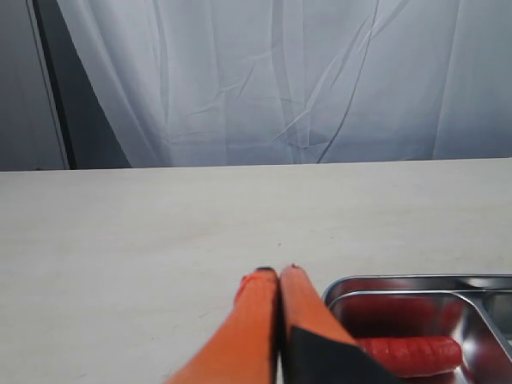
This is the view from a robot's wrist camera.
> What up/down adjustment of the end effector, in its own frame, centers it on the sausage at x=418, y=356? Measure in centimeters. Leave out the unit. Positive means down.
+16
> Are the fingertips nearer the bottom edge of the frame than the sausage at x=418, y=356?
no
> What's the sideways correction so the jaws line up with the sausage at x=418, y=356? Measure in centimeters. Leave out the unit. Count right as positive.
+11
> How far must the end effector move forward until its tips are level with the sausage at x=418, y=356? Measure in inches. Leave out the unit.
6
